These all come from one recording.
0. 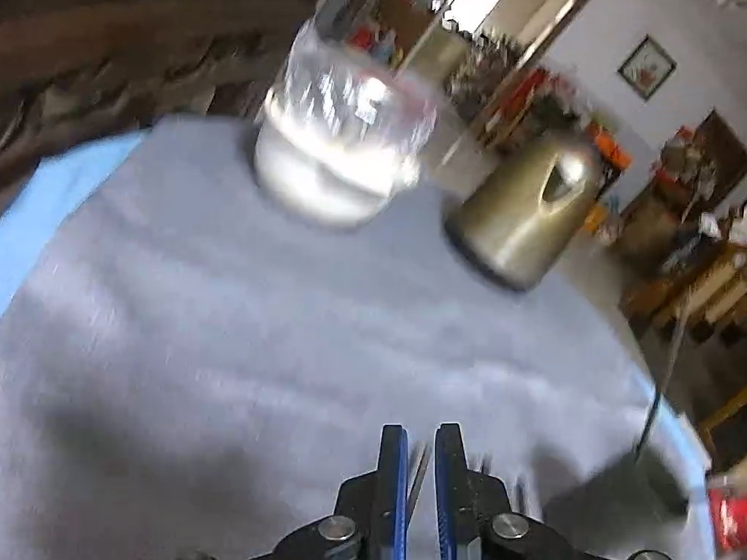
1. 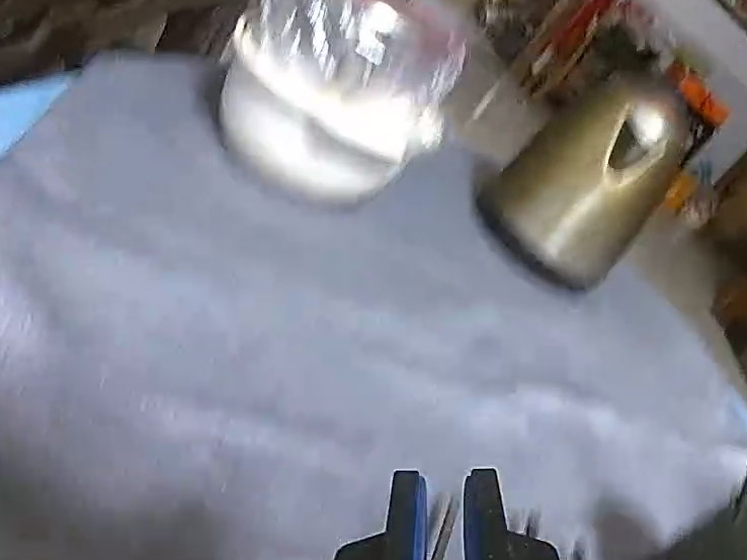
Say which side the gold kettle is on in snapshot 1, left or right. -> right
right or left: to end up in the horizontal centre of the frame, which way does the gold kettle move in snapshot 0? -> left
